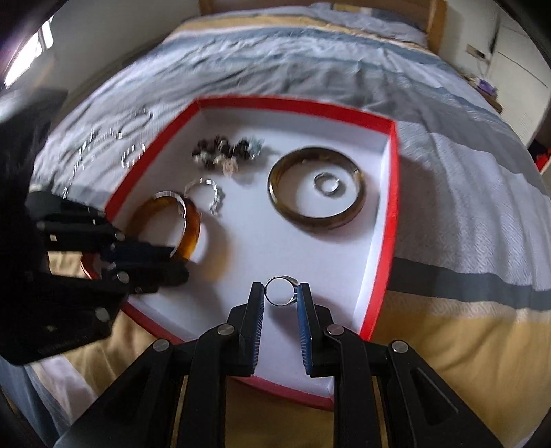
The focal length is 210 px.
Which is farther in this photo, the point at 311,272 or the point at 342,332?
the point at 311,272

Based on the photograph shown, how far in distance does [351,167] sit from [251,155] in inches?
3.40

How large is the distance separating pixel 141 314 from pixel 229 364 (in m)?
0.074

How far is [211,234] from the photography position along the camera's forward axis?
151mm

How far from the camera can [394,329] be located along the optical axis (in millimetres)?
108

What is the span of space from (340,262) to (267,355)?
0.245ft

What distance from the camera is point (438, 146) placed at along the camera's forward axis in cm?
17.8

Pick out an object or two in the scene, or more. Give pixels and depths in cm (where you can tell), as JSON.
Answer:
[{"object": "headboard", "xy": [430, 20]}, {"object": "dark olive bangle", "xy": [285, 214]}, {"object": "twisted silver hoop", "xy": [215, 192]}, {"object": "amber bangle", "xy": [193, 227]}, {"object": "beaded bracelet", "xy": [224, 148]}, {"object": "red box lid", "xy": [382, 289], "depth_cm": 8.9}]

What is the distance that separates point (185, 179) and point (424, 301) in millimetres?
217

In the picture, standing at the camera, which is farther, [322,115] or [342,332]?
[322,115]

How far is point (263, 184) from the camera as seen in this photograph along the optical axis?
167mm

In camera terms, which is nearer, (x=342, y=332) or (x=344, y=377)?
(x=344, y=377)

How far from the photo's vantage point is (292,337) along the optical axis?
4.57 inches

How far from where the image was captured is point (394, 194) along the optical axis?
0.372ft

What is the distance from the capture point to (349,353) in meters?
0.063

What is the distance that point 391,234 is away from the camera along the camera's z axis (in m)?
0.102

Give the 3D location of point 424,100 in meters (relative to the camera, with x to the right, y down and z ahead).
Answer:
(0.239, -0.223, 0.237)

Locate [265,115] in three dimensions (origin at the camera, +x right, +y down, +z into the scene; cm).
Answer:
(-1.5, -11.8, 18.5)
